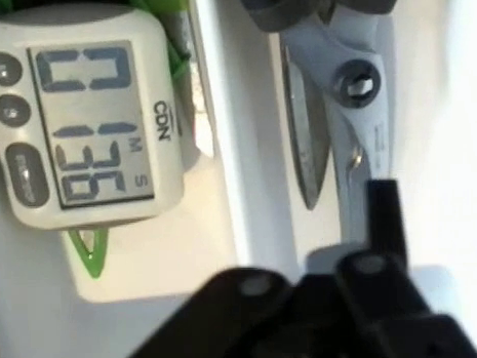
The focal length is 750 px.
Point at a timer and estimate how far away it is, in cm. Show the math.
Position in the image: (68, 56)
Edge pixels: (63, 4), (96, 226)
Apparent span = √((96 - 63)² + (226 - 4)²) = 224 px
Physical span ≈ 8.3 cm
Distance = focal length × physical span / apparent span = 750 × 8.3 / 224 = 27.8 cm
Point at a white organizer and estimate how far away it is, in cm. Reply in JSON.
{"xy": [68, 333], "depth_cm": 31.7}
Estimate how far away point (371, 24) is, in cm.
26.9
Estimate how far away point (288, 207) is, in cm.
31.6
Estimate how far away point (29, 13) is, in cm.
25.1
